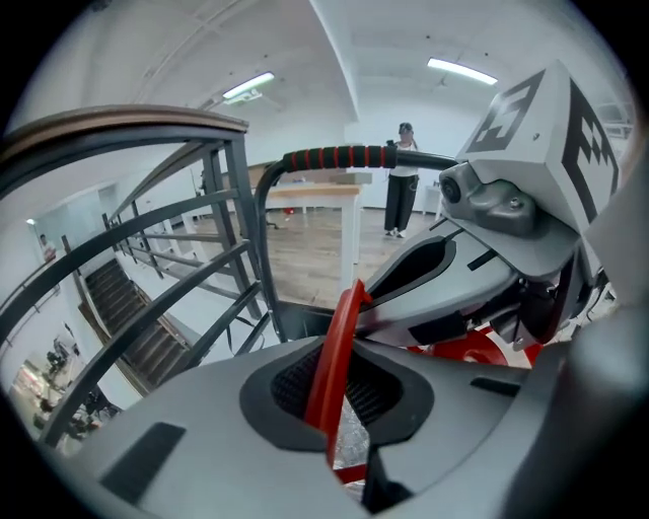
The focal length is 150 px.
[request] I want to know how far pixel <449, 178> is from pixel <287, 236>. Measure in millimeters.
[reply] 2375 mm.
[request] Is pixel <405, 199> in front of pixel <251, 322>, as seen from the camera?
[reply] No.
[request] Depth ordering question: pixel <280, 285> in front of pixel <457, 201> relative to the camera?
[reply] No.
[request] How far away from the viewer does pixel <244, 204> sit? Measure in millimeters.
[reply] 465 mm.
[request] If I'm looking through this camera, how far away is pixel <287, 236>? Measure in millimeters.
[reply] 2326 mm.
